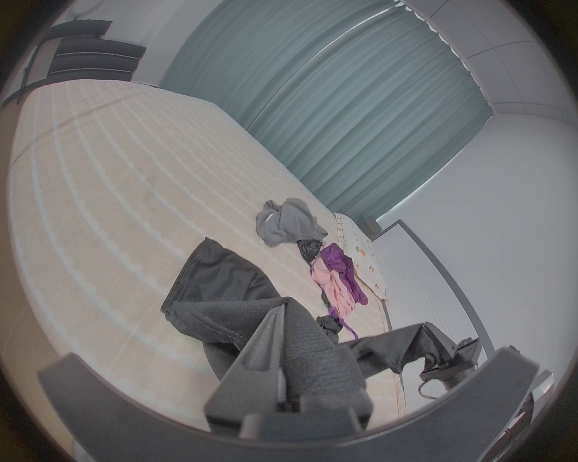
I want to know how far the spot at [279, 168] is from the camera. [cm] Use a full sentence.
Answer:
The spot at [279, 168] is at a depth of 110.3cm.
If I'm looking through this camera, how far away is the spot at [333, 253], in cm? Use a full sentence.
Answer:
Looking through the camera, the spot at [333, 253] is about 54.2cm away.
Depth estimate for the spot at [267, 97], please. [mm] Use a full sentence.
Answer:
The distance from the camera to the spot at [267, 97] is 1233mm.
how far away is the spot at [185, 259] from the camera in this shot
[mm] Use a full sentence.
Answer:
The camera is separated from the spot at [185, 259] by 258mm.
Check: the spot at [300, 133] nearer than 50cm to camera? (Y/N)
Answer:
N
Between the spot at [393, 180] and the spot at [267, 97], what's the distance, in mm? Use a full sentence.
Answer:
Taking depth into account, the spot at [393, 180] and the spot at [267, 97] are 1537mm apart.
